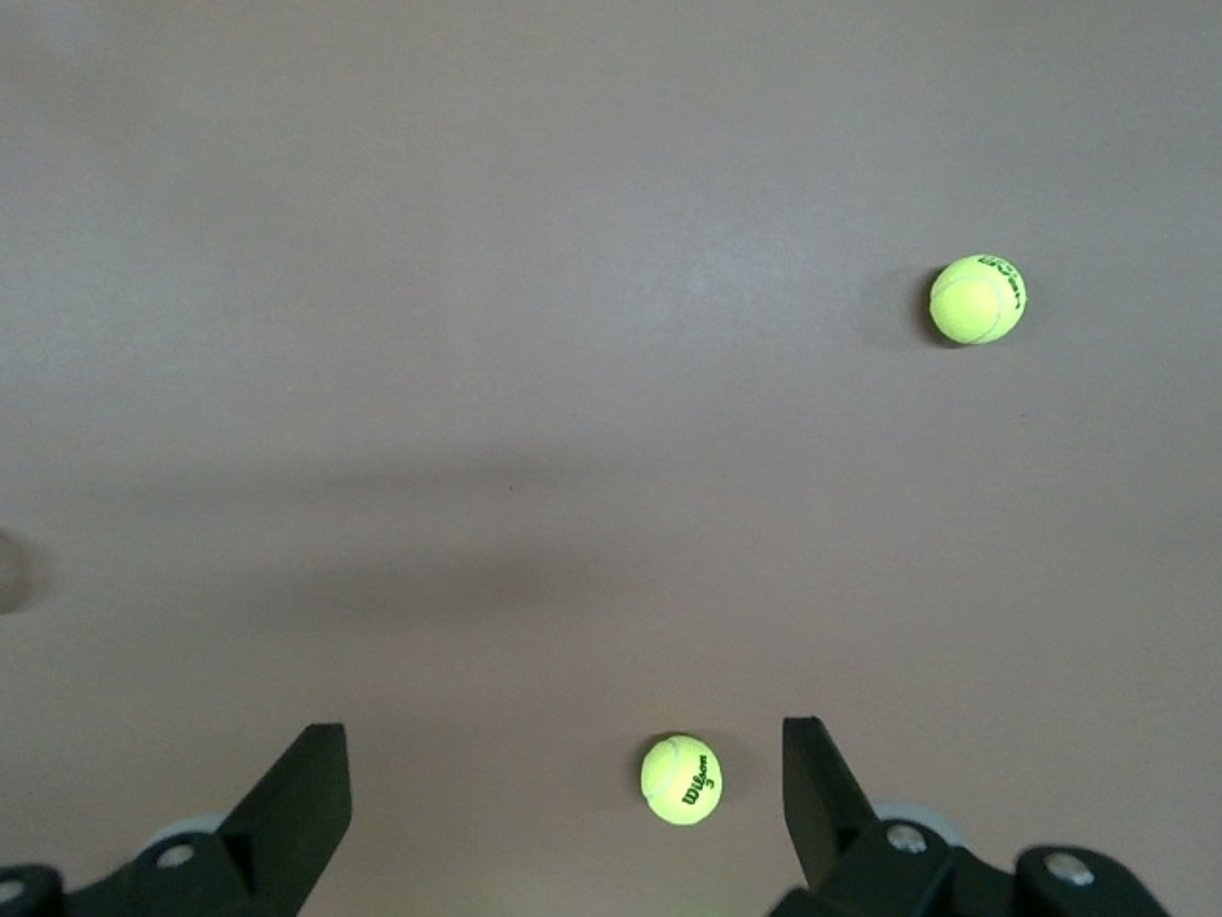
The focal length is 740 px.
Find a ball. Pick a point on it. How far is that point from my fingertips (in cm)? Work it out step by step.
Where the fingertips would meet: at (566, 730), depth ~ 16.4 cm
Ball: at (978, 297), depth ~ 54.5 cm
Forward = object depth - fingertip depth = 54.5 - 16.4 = 38.1 cm
Right of the fingertips ~ 28.0 cm
Down from the fingertips ~ -18.2 cm
Distance = sqrt(forward**2 + right**2 + down**2) = sqrt(38.1**2 + 28.0**2 + (-18.2)**2) = 50.7 cm
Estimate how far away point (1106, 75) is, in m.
0.569
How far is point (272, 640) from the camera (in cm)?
63.0
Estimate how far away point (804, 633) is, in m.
0.639
